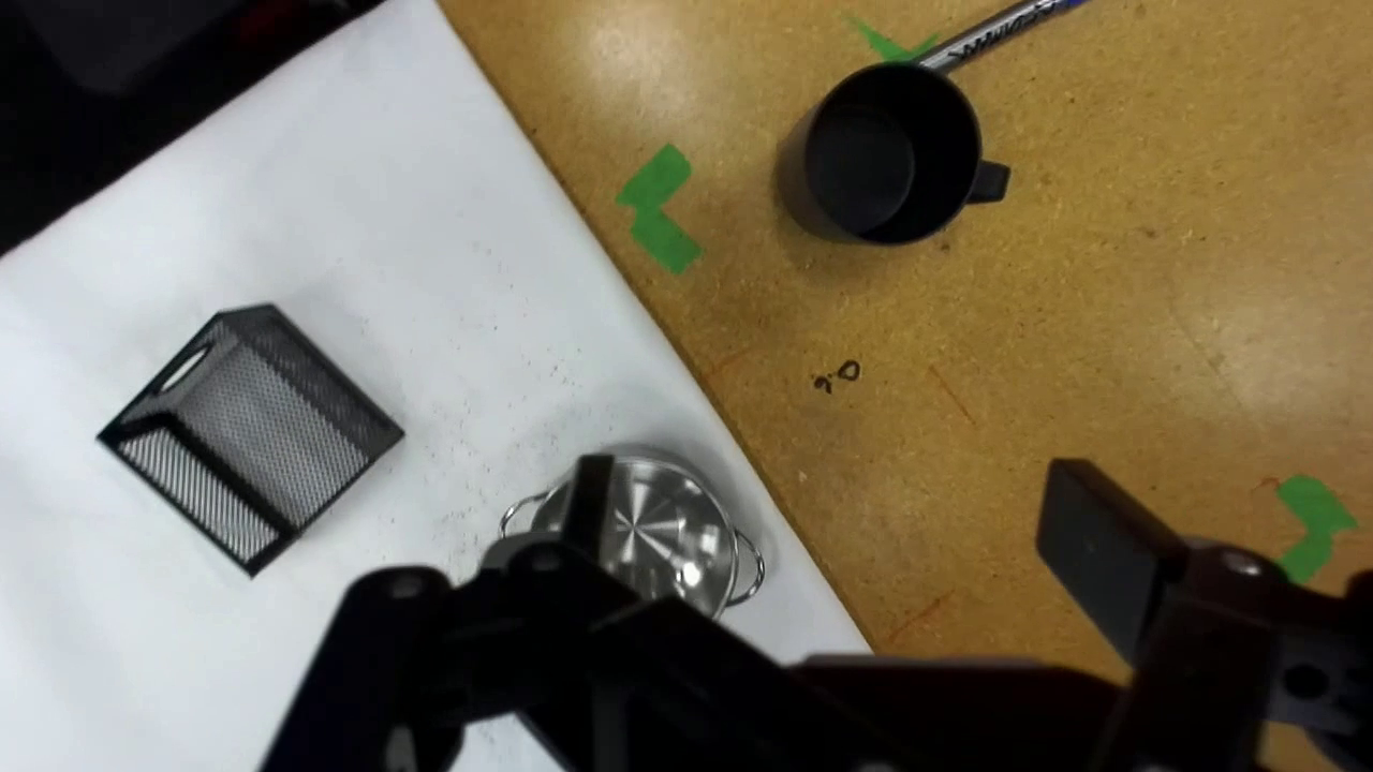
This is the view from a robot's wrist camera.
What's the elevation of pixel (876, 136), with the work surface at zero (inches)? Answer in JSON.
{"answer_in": 1.1}
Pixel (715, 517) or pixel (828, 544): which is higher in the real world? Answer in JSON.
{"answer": "pixel (715, 517)"}
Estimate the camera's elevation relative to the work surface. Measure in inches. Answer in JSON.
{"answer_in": 19.1}
